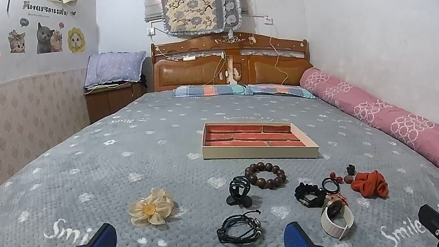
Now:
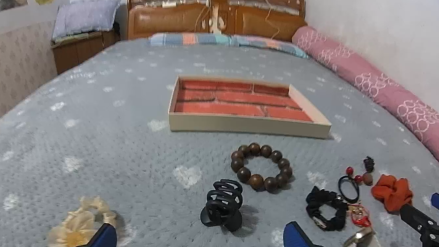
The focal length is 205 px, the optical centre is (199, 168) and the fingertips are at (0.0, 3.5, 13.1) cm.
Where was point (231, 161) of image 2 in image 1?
[245, 173]
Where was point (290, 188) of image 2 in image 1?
[284, 186]
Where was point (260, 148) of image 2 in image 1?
[264, 165]
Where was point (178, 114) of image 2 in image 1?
[208, 146]
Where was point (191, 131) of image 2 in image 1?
[217, 158]
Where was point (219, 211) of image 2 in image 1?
[237, 196]
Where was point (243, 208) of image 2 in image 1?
[252, 196]
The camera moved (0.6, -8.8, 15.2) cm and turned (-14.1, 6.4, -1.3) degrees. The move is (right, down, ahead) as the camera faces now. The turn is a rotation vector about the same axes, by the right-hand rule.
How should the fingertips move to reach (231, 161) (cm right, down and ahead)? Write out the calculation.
Same point in image 1: (245, 173)
Lens distortion: small
Corrected for the turn = (245, 173) rotated by (14.1, -6.4, 1.3) degrees = (223, 123)
Disparity in y = 123 − 161 = -38 px
Pixels from centre = 123 − 168 = -45 px
Depth = (focal length × move down − pixels from centre × move ahead) ÷ disparity = (205 × (-8.8) − (-45) × 15.2) ÷ (-38) = (-1804 − (-684)) ÷ (-38) = -1120 ÷ (-38) = 29.5 cm
Right of the camera = (x − centre x) × depth ÷ focal length = (231 − 199) × 29.5 ÷ 205 = 4.6 cm
Down from the camera = (y − centre y) × depth ÷ focal length = (161 − 168) × 29.5 ÷ 205 = -1.0 cm
Offset = (right, down, depth) − fingertips = (4.6, -1.0, 29.5) − (0.0, 3.5, 13.1) = (4.6, -4.5, 16.4) cm
Between the fingers? no
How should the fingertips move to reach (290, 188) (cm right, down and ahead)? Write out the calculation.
Same point in image 1: (284, 186)
Lens distortion: small
Corrected for the turn = (284, 186) rotated by (14.1, -6.4, 1.3) degrees = (259, 137)
Disparity in y = 137 − 188 = -51 px
Pixels from centre = 137 − 168 = -31 px
Depth = (focal length × move down − pixels from centre × move ahead) ÷ disparity = (205 × (-8.8) − (-31) × 15.2) ÷ (-51) = (-1804 − (-471.2)) ÷ (-51) = -1332.8 ÷ (-51) = 26.1 cm
Right of the camera ≈ 12.6 cm
Down from the camera ≈ 2.8 cm
Offset = (right, down, depth) − fingertips = (12.6, 2.8, 26.1) − (0.0, 3.5, 13.1) = (12.6, -0.7, 13.0) cm
Between the fingers? no
